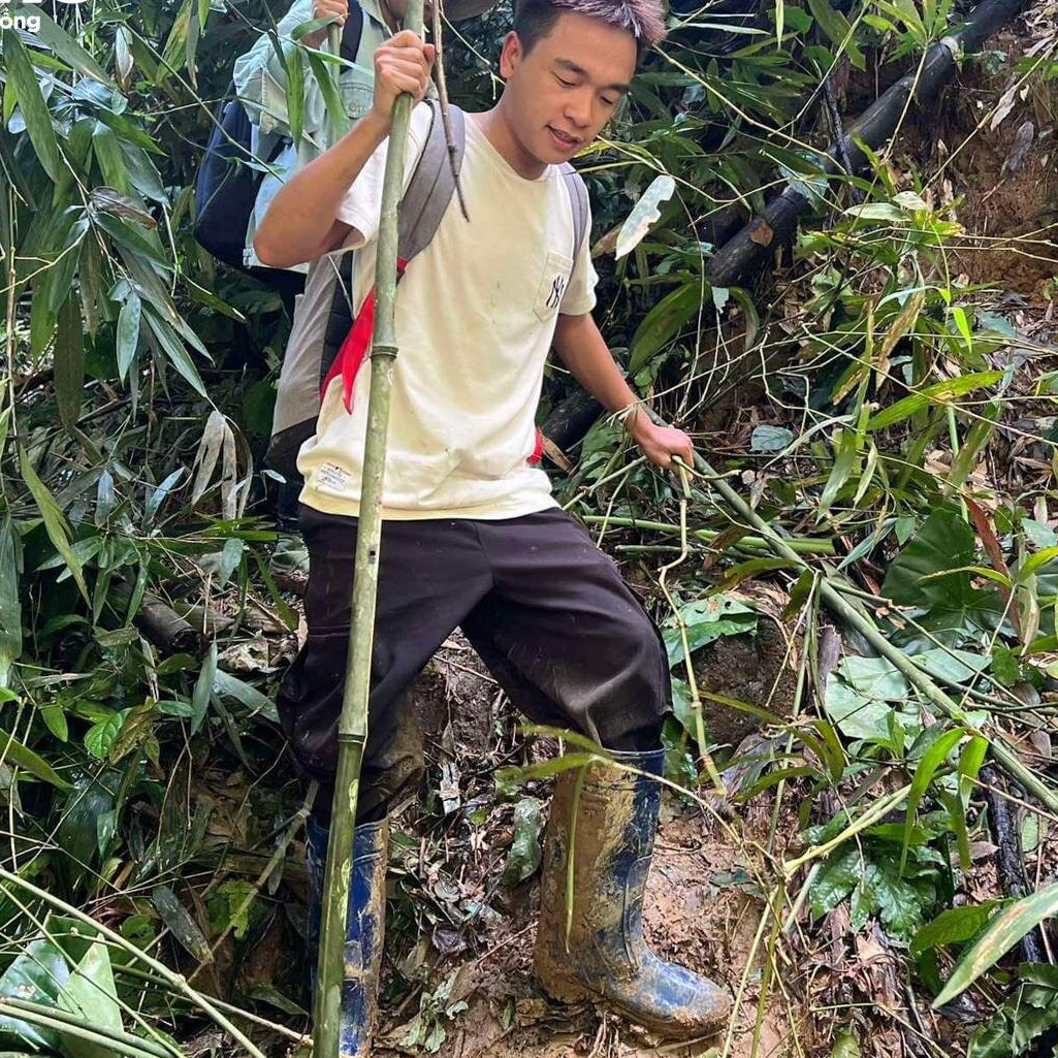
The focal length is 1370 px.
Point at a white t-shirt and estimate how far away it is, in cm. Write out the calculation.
Position in the image: (456, 343)
Edge pixels: (410, 518), (507, 161)
Size in pixels = √((507 - 410)² + (518 - 161)²) = 370 px
Real size ≈ 58.4 cm
Depth = focal length × real size / size in pixels = 1370 × 58.4 / 370 = 216.2 cm
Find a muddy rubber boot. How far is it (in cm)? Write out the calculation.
Position in the image: (613, 904)
Edge pixels: (581, 768), (642, 1025)
Size in pixels = √((642 - 581)² + (1025 - 768)²) = 264 px
Real size ≈ 42.7 cm
Depth = focal length × real size / size in pixels = 1370 × 42.7 / 264 = 221.6 cm
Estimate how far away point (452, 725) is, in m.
2.793
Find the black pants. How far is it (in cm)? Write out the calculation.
Position in the image: (501, 616)
Edge pixels: (294, 663), (651, 623)
Size in pixels = √((651 - 294)² + (663 - 623)²) = 359 px
Real size ≈ 57.4 cm
Depth = focal length × real size / size in pixels = 1370 × 57.4 / 359 = 219.0 cm
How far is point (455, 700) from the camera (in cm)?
283.4
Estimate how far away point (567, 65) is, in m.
2.062
